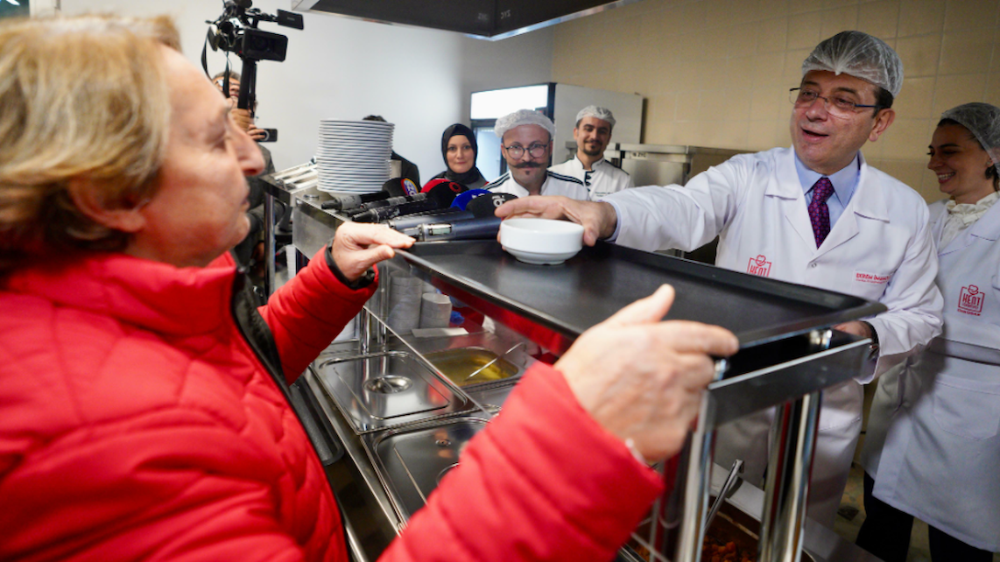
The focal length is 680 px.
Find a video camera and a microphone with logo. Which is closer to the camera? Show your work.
Video camera: at (248, 40), depth ~ 199.9 cm
Microphone with logo: at (466, 225), depth ~ 116.0 cm
Depths: 116.0 < 199.9
Closer to the camera: microphone with logo
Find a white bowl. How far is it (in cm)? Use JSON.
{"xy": [541, 239], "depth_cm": 100.0}
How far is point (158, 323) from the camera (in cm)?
70.0
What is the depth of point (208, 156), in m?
0.76
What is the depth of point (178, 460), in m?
0.62
